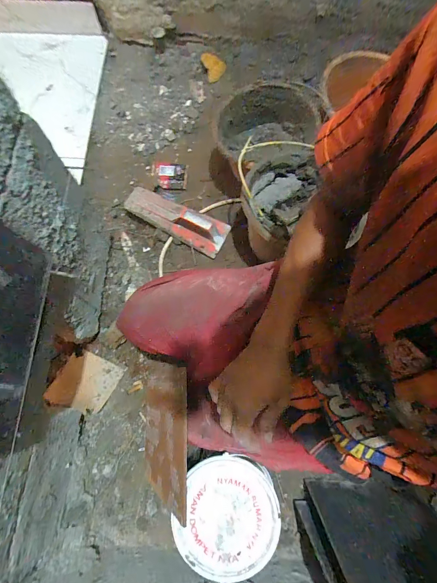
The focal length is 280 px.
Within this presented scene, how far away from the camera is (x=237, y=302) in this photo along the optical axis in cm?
48.2

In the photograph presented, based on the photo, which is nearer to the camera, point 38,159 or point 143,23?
point 38,159

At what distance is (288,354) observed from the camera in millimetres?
424

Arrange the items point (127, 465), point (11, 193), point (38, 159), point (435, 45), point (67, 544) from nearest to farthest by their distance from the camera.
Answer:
point (435, 45) < point (11, 193) < point (38, 159) < point (67, 544) < point (127, 465)

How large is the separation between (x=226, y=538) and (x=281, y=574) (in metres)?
0.191

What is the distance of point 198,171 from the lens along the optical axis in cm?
88.0

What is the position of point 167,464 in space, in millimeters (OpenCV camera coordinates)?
(-92, 313, 502)

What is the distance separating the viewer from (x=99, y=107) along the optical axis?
876 mm

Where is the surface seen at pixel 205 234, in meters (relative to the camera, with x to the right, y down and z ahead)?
(-0.037, -0.157, 0.795)

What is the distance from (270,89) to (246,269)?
501mm

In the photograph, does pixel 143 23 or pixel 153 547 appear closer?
pixel 153 547

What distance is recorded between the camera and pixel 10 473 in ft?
1.404

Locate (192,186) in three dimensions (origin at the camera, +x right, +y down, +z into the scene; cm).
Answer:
(-7.9, -31.4, 86.2)

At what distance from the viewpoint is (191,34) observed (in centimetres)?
92.3

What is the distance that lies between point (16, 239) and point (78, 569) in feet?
1.975

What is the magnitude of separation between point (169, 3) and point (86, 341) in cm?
94.8

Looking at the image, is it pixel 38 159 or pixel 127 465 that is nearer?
pixel 38 159

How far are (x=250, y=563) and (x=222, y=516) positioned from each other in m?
0.079

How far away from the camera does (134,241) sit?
788 millimetres

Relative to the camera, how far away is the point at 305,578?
0.528m

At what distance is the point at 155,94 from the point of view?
927 mm

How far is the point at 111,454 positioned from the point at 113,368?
20.2cm

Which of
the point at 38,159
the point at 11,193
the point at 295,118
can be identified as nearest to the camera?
the point at 11,193
